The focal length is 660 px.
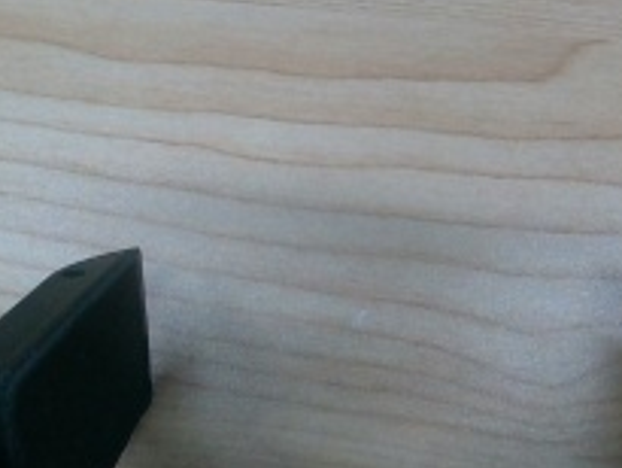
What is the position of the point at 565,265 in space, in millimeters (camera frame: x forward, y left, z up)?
(138, -54, -7)

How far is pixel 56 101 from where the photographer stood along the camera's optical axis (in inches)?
6.16

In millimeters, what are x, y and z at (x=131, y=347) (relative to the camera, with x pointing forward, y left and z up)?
(95, 26, -16)

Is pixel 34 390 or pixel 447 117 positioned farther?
pixel 447 117

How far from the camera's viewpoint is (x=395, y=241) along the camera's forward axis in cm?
14.1

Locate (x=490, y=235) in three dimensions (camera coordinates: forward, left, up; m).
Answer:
(0.141, -0.039, 0.000)

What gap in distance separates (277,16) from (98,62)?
44 mm

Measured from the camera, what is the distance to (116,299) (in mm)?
90

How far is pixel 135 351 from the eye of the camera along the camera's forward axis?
0.096 meters

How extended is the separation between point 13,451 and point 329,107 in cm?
10.6

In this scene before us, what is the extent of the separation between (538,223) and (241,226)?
0.064m

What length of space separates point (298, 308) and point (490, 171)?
0.171 ft

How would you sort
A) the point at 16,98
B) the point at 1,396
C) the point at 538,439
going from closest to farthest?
the point at 1,396 < the point at 538,439 < the point at 16,98

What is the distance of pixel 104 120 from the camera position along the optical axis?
154mm

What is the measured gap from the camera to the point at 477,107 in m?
0.151

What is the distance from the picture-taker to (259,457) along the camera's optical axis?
0.129 metres

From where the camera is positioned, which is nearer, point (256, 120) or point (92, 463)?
point (92, 463)

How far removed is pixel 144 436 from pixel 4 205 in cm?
6.0

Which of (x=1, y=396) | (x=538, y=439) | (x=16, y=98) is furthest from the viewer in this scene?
(x=16, y=98)

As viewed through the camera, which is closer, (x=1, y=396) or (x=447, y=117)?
(x=1, y=396)

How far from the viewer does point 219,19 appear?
0.162 meters

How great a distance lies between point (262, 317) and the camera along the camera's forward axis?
0.451 ft

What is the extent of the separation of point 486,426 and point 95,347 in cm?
8.0
